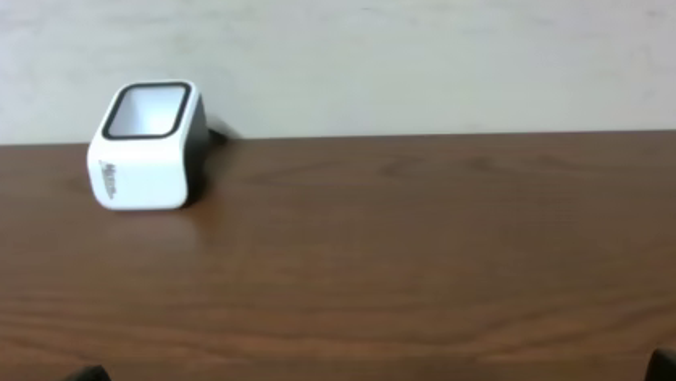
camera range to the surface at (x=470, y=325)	33.2 centimetres
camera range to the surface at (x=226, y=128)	62.1 centimetres
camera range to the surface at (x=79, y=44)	58.6 centimetres
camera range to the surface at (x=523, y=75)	56.1 centimetres
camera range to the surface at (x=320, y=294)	37.1 centimetres
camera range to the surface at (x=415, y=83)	57.6 centimetres
